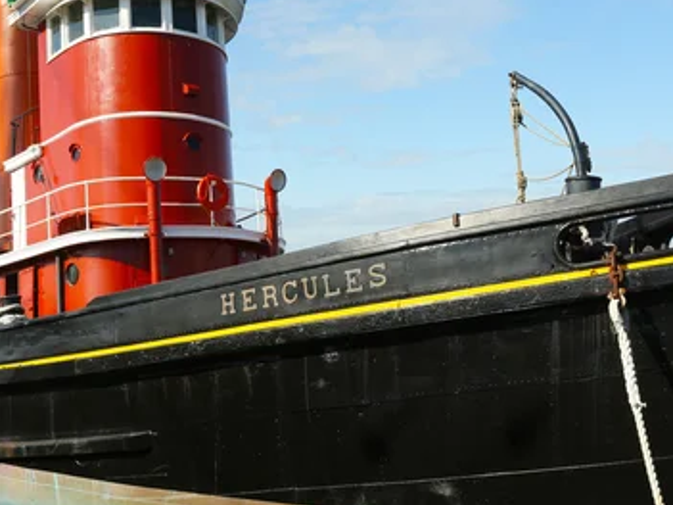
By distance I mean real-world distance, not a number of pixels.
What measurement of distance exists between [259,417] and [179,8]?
17.9ft

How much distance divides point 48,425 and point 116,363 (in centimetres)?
130

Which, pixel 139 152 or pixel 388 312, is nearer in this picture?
pixel 388 312

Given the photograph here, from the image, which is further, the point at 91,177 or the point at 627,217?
the point at 91,177

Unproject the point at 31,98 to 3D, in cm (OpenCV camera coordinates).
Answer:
(-439, -220, 1185)

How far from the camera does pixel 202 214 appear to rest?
9.57 meters

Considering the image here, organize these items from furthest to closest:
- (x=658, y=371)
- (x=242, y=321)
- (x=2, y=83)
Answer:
(x=2, y=83)
(x=242, y=321)
(x=658, y=371)

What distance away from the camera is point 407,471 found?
243 inches

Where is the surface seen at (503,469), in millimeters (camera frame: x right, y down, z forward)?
(1181, 1539, 5902)

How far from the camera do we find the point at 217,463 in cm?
690

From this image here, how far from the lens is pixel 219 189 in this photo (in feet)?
28.5

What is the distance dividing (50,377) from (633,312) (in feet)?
17.0

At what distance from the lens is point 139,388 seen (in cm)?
721

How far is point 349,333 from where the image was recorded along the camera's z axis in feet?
20.2

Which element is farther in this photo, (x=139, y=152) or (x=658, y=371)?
(x=139, y=152)

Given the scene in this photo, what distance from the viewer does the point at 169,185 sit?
31.1ft

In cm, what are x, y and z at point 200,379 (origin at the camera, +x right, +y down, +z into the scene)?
(-114, 106, 690)

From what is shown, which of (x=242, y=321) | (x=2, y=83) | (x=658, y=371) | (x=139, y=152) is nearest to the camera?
(x=658, y=371)

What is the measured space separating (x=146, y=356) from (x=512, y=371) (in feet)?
10.2

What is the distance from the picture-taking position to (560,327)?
224 inches

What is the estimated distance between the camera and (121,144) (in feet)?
30.9

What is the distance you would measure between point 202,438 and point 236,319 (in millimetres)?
1140

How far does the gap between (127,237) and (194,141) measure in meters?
1.82
